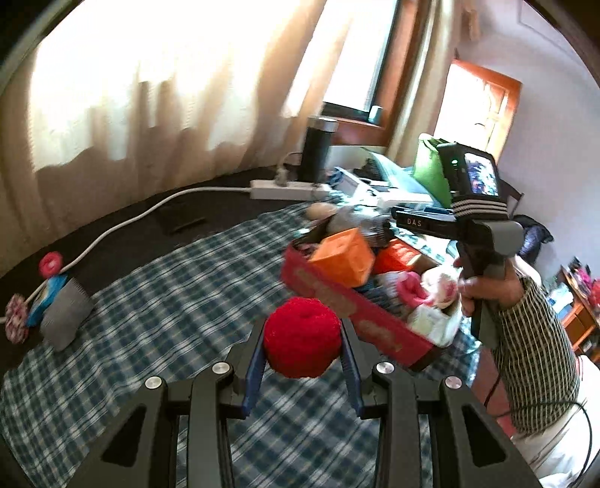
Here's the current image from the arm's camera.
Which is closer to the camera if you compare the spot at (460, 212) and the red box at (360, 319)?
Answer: spot at (460, 212)
